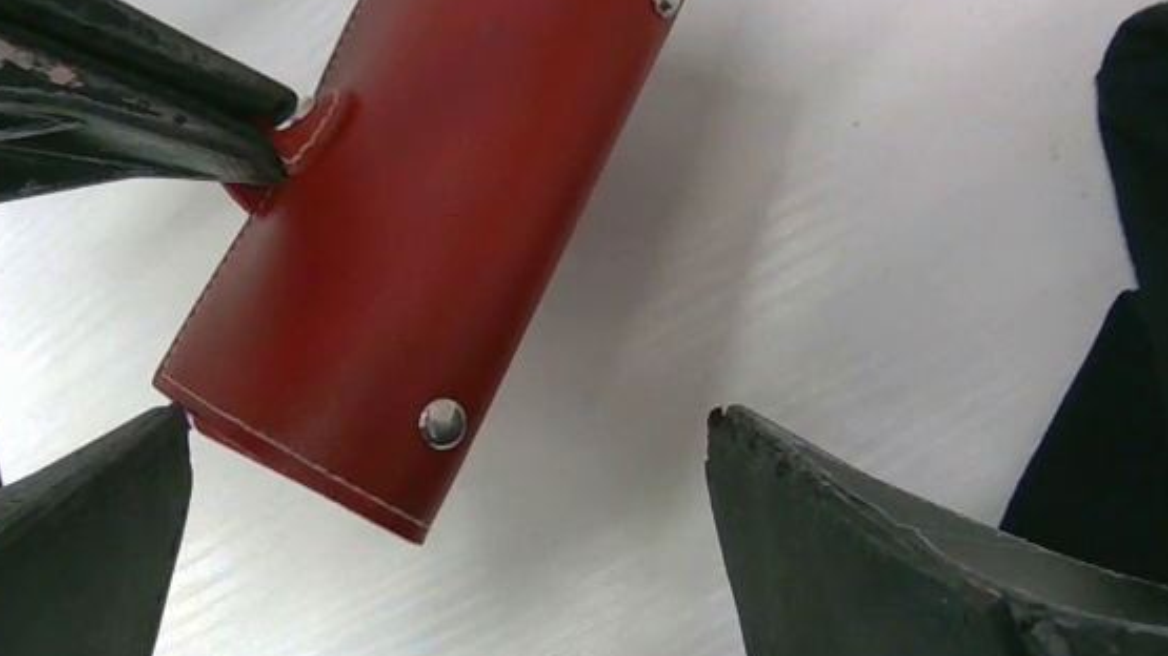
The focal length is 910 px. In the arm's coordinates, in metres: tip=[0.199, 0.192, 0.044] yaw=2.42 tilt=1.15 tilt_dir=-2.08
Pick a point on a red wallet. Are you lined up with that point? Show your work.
Red wallet: at (331, 371)
Where the gripper would land if it went straight down: (444, 422)
Offset right in the picture ≈ -0.005 m
Offset up in the picture ≈ 0.005 m
Picture right, in the arm's axes = (cos(yaw), sin(yaw)) = (cos(2.42), sin(2.42)) = (-0.751, 0.661)
Picture up, in the arm's axes = (-sin(yaw), cos(yaw)) = (-0.661, -0.751)
Move = offset right × picture right + offset up × picture up = -0.005 × (-0.751, 0.661) + 0.005 × (-0.661, -0.751) = (0.000, -0.007) m
Target = tip + move = (0.199, 0.192) + (0.000, -0.007) = (0.199, 0.185) m
Distance to move = √(0.000² + (-0.007)²) = 0.007 m
Lined up (within 0.02 m)? 0.007 < 0.02, so yes
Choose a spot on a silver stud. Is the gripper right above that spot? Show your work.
Silver stud: at (442, 417)
Where the gripper would land if it went straight down: (444, 422)
Offset right in the picture ≈ 0.011 m
Offset up in the picture ≈ -0.002 m
Picture right, in the arm's axes = (cos(yaw), sin(yaw)) = (cos(2.42), sin(2.42)) = (-0.751, 0.661)
Picture up, in the arm's axes = (-sin(yaw), cos(yaw)) = (-0.661, -0.751)
Move = offset right × picture right + offset up × picture up = 0.011 × (-0.751, 0.661) + (-0.002) × (-0.661, -0.751) = (-0.007, 0.009) m
Target = tip + move = (0.199, 0.192) + (-0.007, 0.009) = (0.192, 0.201) m
Distance to move = √((-0.007)² + 0.009²) = 0.011 m
Lined up (within 0.02 m)? 0.011 < 0.02, so yes
